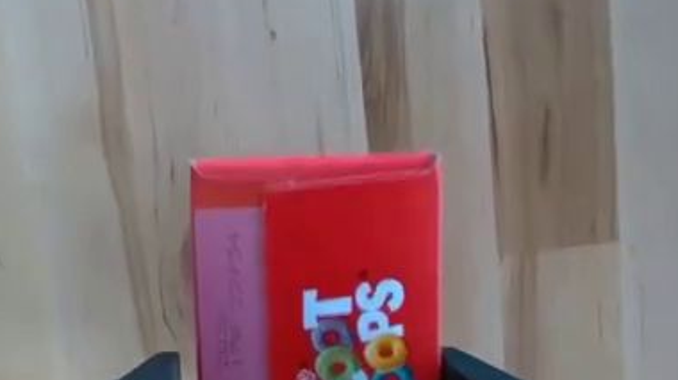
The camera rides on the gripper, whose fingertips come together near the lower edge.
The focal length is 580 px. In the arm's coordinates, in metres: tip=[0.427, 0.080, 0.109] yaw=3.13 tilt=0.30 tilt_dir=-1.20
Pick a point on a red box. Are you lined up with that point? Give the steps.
Red box: pixel (314, 345)
Where the gripper would land: (314, 371)
Error right in the image ≈ 0.001 m
Error up in the image ≈ 0.007 m
Image right, in the arm's axes = (cos(yaw), sin(yaw)) = (cos(3.13), sin(3.13)) = (-1.000, 0.012)
Image up, in the arm's axes = (-sin(yaw), cos(yaw)) = (-0.012, -1.000)
Move = error right × image right + error up × image up = 0.001 × (-1.000, 0.012) + 0.007 × (-0.012, -1.000) = (-0.001, -0.007) m
Target = tip + move = (0.427, 0.080) + (-0.001, -0.007) = (0.426, 0.073) m
Length of the move = √((-0.001)² + (-0.007)²) = 0.007 m
Lined up (within 0.02 m)? 0.007 < 0.02, so yes
